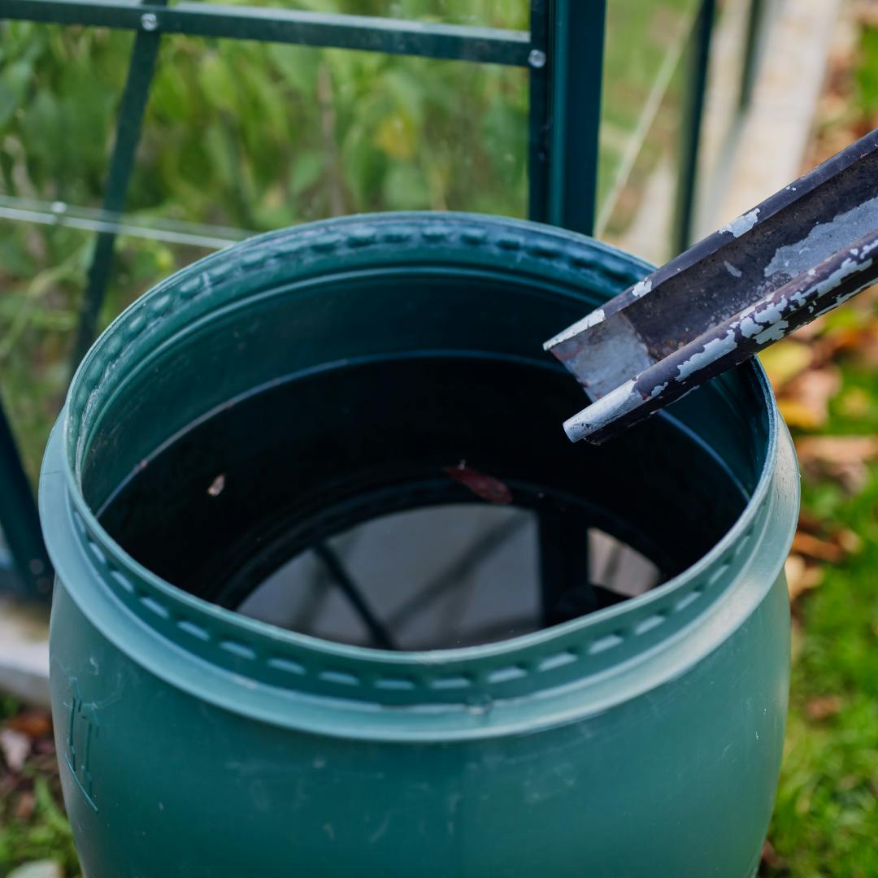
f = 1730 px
farther from camera (the fallen leaf near (480, 484) vs the barrel rim):
The fallen leaf
length of the barrel rim:
413 millimeters
